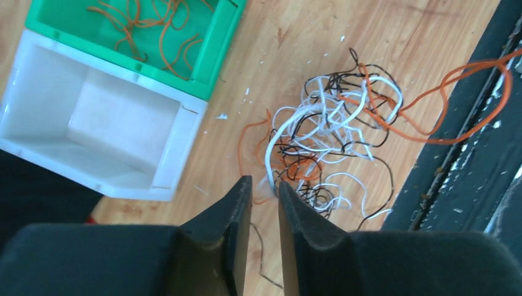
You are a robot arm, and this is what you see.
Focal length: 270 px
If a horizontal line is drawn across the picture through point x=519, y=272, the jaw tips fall above it.
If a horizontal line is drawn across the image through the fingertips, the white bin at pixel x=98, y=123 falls above it.
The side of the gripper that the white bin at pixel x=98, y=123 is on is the left.
